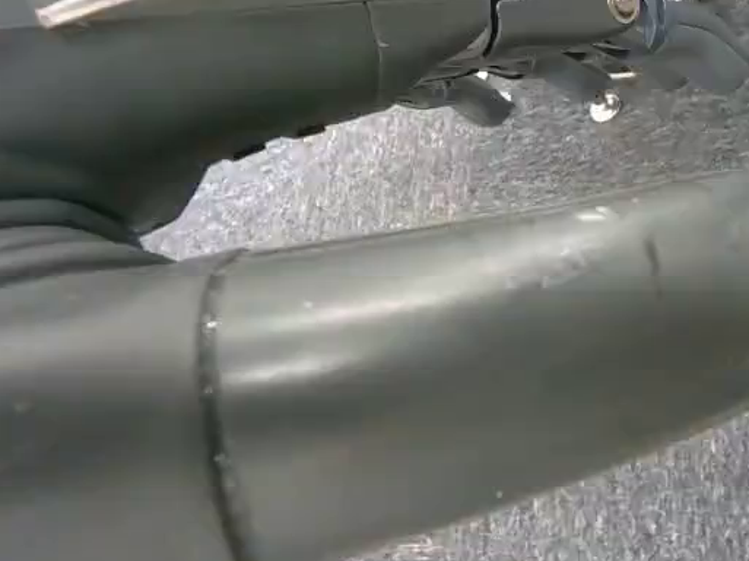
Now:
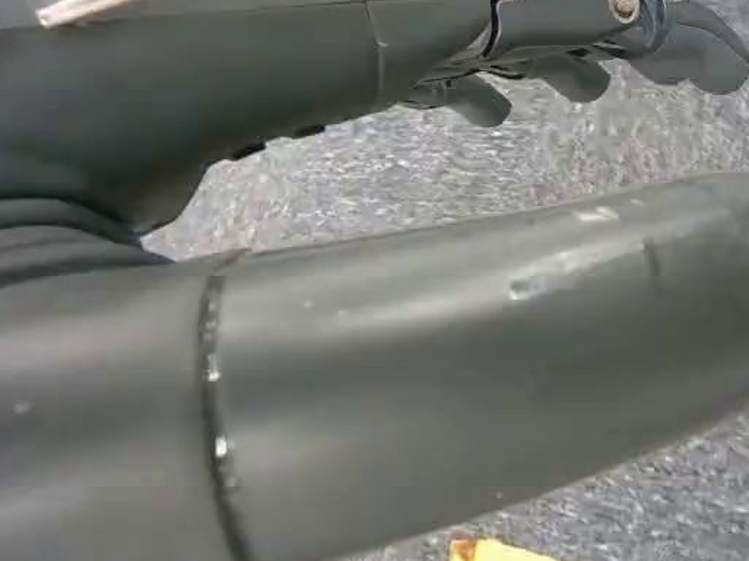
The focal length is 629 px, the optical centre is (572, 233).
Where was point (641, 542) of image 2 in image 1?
out of view
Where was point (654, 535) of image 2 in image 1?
out of view
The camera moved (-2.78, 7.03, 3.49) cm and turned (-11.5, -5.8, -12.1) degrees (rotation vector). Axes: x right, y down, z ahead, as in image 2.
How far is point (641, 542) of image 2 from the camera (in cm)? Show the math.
In image 1: out of view, so can't triangulate
Estimated depth: about 63.9 cm
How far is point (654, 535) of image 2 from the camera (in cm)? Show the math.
In image 1: out of view, so can't triangulate
Estimated depth: about 63.6 cm
